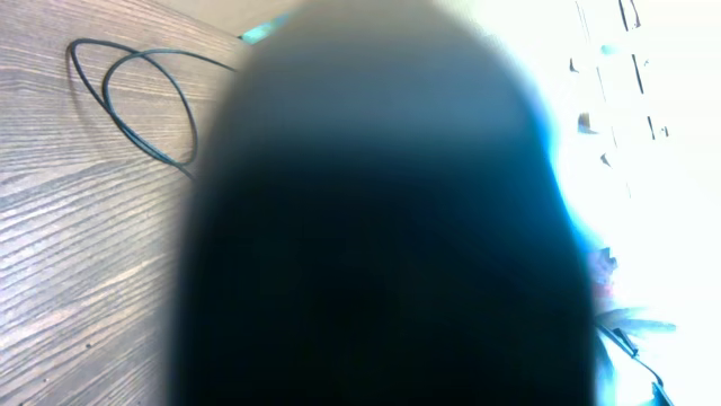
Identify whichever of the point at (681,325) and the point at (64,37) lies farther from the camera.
the point at (681,325)

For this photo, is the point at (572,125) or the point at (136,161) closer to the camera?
the point at (136,161)

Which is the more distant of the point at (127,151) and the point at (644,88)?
the point at (644,88)

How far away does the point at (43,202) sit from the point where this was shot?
around 331 millimetres

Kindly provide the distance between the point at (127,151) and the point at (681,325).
around 1257 millimetres

